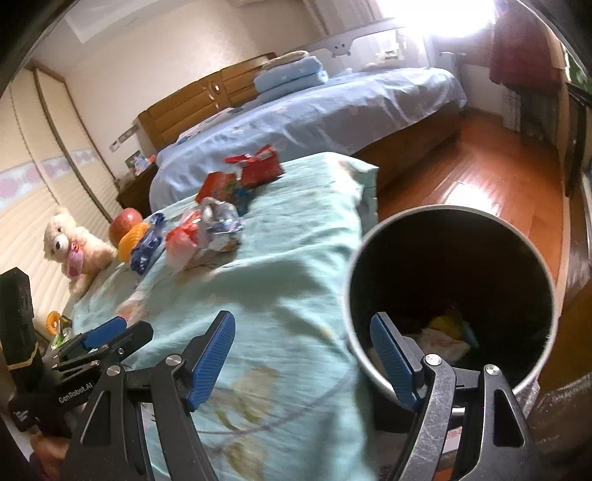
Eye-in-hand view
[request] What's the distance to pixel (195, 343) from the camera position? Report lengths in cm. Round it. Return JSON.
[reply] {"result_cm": 8}
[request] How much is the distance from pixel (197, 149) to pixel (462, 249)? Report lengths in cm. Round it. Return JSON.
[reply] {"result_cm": 64}
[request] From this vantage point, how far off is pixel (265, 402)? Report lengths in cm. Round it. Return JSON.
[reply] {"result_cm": 12}
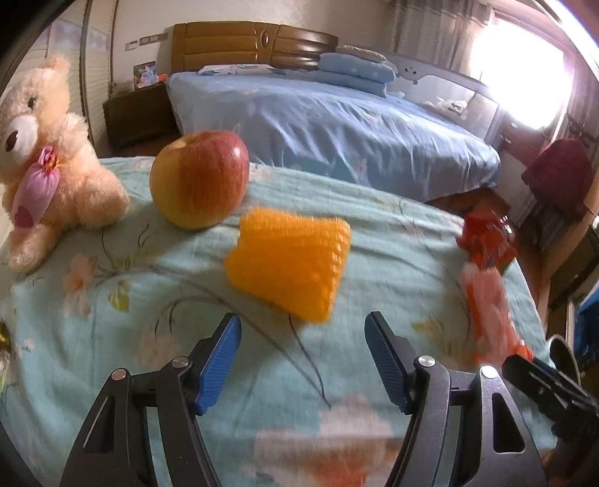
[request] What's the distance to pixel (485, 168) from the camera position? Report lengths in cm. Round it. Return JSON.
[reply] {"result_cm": 82}
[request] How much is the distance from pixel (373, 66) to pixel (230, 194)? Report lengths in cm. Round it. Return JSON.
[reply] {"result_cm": 154}
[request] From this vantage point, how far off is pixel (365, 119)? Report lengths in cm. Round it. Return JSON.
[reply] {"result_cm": 38}
